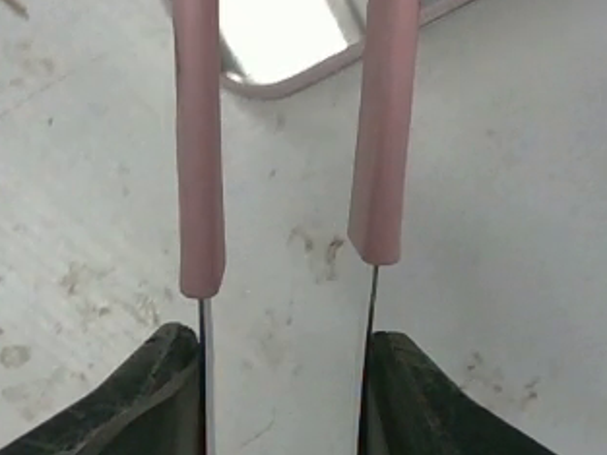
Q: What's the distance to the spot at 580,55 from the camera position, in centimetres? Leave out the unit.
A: 26.2
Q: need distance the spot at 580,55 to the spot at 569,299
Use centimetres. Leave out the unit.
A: 7.7
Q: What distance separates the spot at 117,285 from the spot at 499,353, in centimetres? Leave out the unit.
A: 12.6
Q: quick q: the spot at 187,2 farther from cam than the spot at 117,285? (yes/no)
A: no
